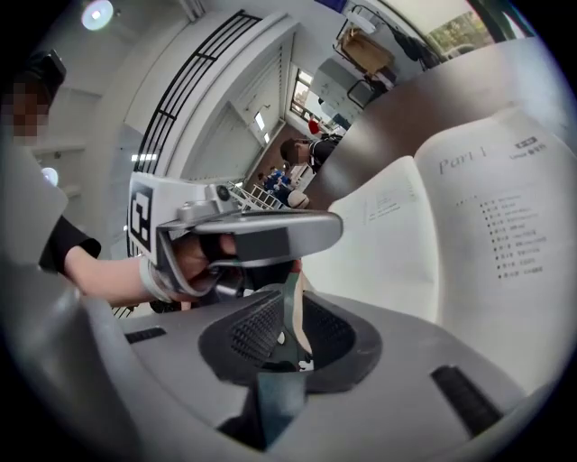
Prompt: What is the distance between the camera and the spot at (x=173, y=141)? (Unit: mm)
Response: 1590 millimetres.

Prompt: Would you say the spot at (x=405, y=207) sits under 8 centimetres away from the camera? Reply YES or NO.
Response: NO.

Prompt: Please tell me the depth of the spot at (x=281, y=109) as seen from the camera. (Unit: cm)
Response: 430.1 centimetres.

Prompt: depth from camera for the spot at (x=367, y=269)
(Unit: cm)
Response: 17.6 centimetres.

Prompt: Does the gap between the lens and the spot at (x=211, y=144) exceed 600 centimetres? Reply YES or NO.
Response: NO.

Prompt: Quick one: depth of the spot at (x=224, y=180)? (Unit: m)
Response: 4.533 metres.

